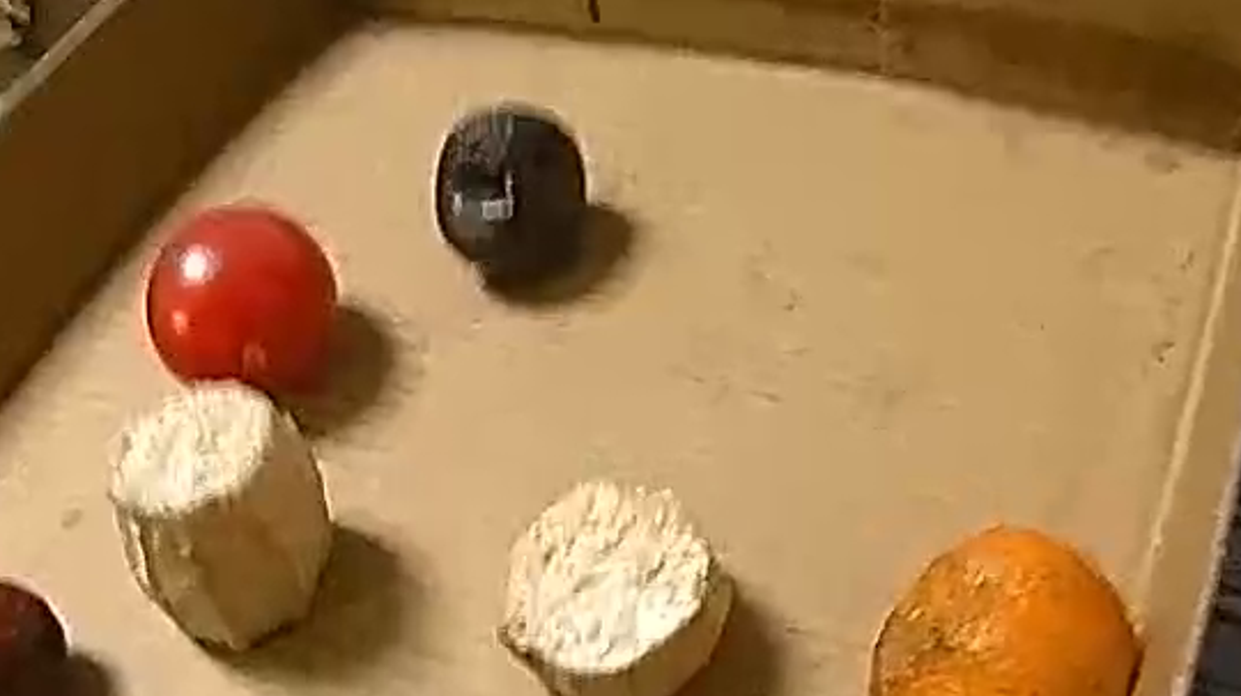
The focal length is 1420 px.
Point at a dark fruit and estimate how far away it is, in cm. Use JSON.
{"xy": [515, 173], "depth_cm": 21.4}
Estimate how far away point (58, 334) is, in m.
0.25
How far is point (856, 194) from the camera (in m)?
0.23
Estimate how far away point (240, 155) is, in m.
0.27
